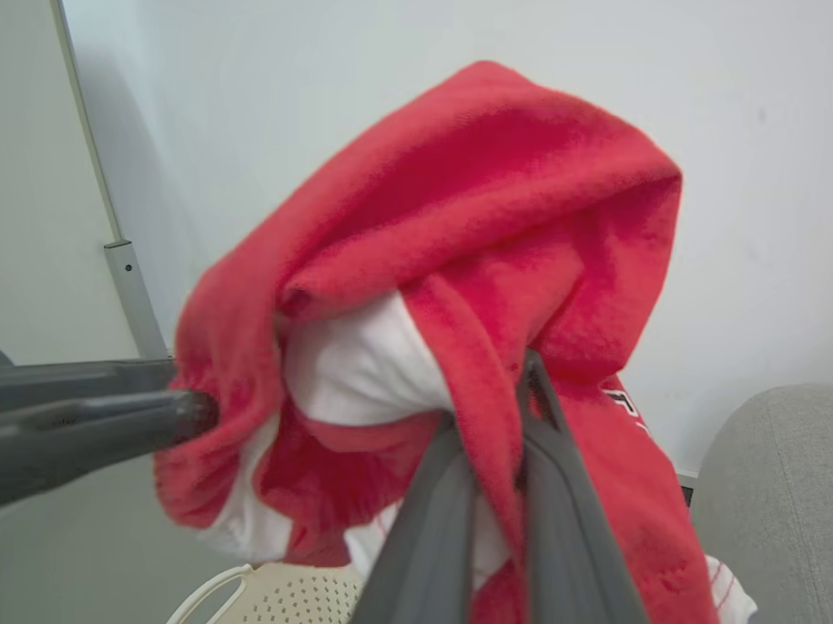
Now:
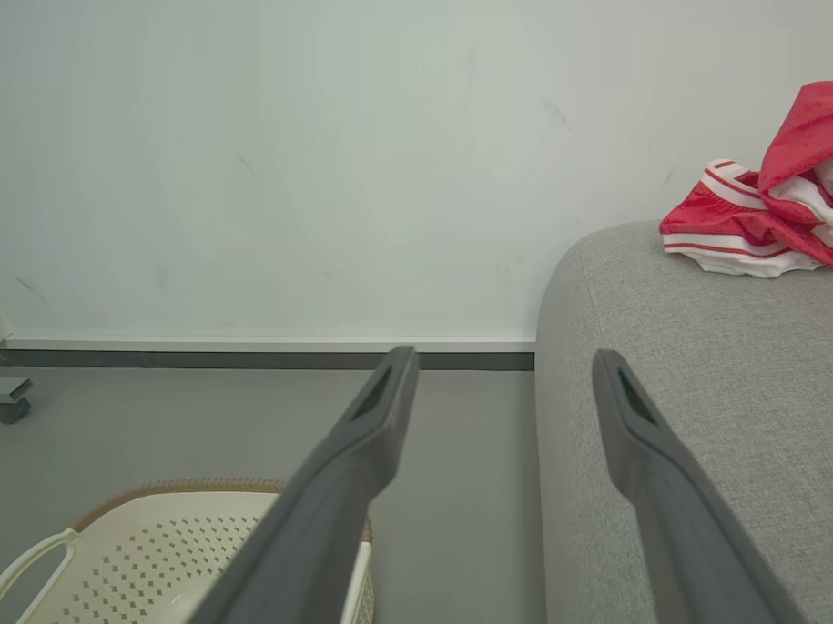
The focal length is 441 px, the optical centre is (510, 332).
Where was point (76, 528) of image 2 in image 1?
[253, 566]
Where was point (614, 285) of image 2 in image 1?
[815, 466]
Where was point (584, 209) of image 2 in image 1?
[767, 352]
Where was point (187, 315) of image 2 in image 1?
hidden
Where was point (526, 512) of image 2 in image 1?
out of view
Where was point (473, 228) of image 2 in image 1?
[643, 351]
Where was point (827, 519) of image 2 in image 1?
out of view
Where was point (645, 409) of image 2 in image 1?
on the gripper
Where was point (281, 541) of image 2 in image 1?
on the gripper
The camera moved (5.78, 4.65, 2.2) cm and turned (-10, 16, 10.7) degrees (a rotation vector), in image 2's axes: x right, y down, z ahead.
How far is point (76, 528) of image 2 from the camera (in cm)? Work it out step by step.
In image 1: (253, 566)
Lens distortion: too large to triangulate
Estimated depth ~ 39.7 cm
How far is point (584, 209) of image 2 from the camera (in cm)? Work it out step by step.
In image 1: (767, 352)
Lens distortion: small
With the camera's turn undone = (767, 352) rotated by (10, -16, -10.7) degrees = (617, 244)
Parallax in y = 244 - 209 = 35 px
Pixels from centre = 244 - 332 = -88 px
Depth = (focal length * move down - pixels from centre * move ahead) / parallax = (441 * 4.65 - (-88) * 2.2) / 35 = (2050.65 - (-193.6)) / 35 = 2244.25 / 35 = 64.1 cm
